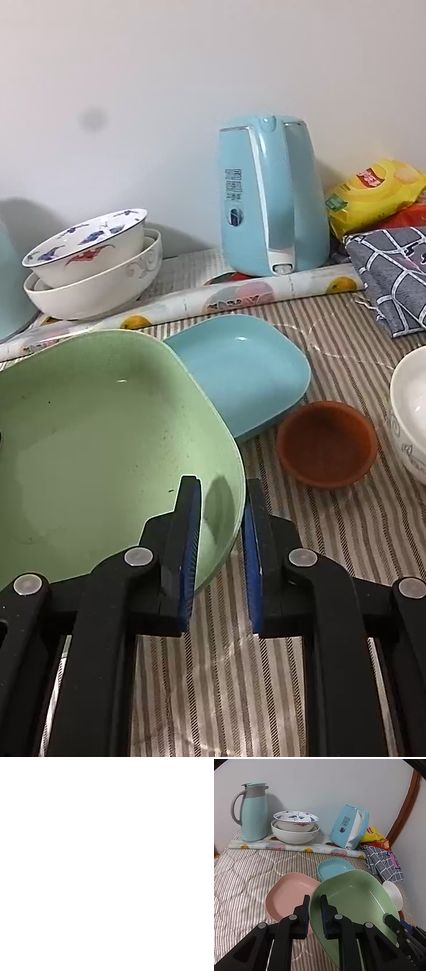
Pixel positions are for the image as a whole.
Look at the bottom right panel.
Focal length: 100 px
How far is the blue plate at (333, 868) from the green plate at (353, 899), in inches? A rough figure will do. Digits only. 8
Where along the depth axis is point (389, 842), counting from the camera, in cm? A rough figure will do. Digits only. 64
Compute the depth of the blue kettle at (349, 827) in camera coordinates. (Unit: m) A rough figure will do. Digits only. 0.39
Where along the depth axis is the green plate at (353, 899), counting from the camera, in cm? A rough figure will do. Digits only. 15
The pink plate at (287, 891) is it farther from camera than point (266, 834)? nope
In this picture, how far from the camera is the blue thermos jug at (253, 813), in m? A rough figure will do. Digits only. 0.27
